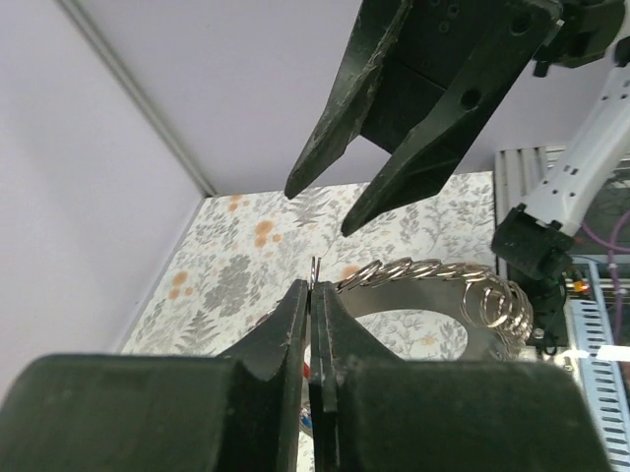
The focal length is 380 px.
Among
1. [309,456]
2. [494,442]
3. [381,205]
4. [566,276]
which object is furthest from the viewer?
[566,276]

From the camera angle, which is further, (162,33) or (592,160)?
(162,33)

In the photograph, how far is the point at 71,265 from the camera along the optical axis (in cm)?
72.9

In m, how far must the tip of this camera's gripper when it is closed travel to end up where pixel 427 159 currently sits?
0.089

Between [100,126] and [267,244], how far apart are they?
0.425 meters

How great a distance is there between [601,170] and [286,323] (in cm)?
47.7

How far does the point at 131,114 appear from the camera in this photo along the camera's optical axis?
862mm

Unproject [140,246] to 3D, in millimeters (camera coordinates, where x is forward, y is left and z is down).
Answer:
(876, 407, 12)

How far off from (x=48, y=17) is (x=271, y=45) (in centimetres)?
41.5

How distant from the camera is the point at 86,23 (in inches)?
29.42

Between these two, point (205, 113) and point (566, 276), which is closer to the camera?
point (566, 276)

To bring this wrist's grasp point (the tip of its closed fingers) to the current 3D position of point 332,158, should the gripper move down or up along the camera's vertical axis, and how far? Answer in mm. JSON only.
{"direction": "up", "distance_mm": 62}

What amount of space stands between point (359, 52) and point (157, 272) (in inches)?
33.57

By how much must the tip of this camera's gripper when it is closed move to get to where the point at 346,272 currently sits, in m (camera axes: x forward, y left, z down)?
(0.559, -0.058, 0.040)

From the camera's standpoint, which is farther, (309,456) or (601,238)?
(601,238)

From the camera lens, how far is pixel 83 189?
753 mm

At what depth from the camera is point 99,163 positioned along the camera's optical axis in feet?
2.585

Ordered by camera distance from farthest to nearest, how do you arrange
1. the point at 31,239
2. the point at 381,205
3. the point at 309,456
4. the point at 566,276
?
the point at 31,239
the point at 566,276
the point at 309,456
the point at 381,205

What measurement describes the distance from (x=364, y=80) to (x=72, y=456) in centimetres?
17.8

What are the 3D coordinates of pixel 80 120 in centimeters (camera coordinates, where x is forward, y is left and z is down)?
(75.0, 47.0, -24.0)

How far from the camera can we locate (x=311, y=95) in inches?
30.27

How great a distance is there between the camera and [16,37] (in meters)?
0.653

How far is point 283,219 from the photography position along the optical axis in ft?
2.840

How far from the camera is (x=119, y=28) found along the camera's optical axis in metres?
0.752

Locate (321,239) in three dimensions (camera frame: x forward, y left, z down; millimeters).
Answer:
(785, -8, -4)

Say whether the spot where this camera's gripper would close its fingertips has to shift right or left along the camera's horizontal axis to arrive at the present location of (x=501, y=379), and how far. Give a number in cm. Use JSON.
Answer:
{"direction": "right", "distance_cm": 2.0}

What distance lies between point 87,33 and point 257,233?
0.526 meters
